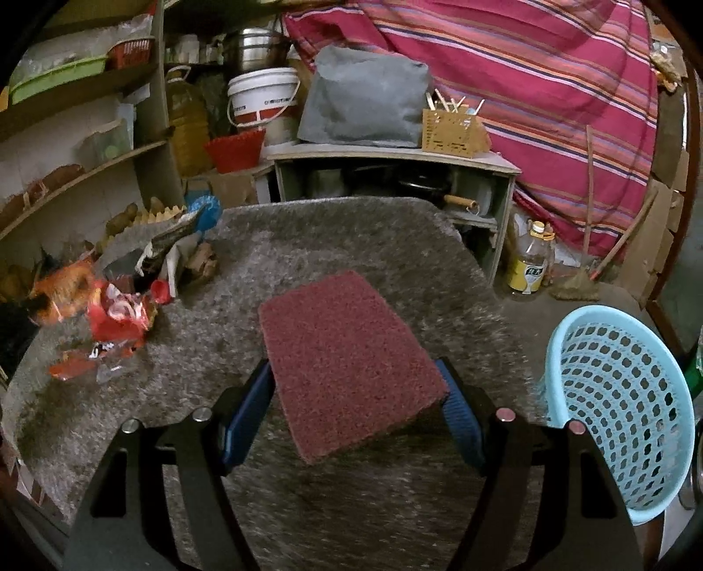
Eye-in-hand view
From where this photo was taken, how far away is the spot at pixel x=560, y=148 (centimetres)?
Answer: 78.9 cm
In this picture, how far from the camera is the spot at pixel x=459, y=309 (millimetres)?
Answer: 242 mm
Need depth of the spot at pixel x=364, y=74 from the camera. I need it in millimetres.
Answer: 639 mm
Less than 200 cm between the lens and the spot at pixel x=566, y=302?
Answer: Yep
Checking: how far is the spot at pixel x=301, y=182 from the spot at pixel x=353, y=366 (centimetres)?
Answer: 93.1 cm
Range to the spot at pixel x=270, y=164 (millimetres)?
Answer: 805 mm
